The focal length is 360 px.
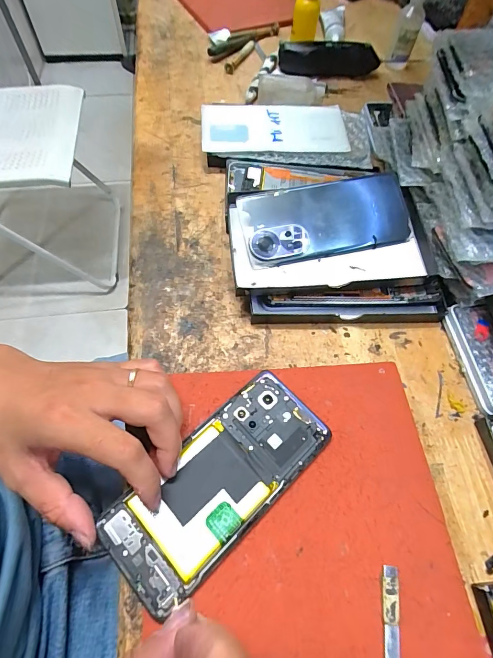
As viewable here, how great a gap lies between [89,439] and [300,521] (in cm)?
14.9

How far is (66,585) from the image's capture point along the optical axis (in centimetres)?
33.3

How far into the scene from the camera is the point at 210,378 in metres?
0.292

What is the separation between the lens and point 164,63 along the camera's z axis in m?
0.508

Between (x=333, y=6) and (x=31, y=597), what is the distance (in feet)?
2.601

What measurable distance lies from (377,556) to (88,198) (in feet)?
4.368

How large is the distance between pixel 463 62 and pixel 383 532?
35.5 centimetres

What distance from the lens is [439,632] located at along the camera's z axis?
221 mm

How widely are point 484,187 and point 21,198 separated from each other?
1.360 metres

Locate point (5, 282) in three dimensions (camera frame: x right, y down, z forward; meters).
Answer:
(-0.741, -0.143, 1.111)

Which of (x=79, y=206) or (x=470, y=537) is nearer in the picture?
(x=470, y=537)

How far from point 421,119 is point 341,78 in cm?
20.7

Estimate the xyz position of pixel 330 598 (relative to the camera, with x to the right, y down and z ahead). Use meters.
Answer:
(0.052, 0.168, 0.226)

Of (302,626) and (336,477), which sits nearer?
(302,626)

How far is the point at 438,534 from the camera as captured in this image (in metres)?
0.246

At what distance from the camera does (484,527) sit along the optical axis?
9.98 inches

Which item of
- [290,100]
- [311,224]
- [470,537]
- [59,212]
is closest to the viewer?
[470,537]

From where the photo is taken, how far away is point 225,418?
27.1cm

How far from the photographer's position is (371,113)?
17.79 inches

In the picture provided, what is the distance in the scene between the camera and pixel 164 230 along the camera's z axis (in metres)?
0.367

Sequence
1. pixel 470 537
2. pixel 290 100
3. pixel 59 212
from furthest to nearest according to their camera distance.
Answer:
pixel 59 212 → pixel 290 100 → pixel 470 537

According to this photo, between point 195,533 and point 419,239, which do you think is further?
point 419,239

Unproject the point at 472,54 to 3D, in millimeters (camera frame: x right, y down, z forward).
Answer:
(177, -215, 284)
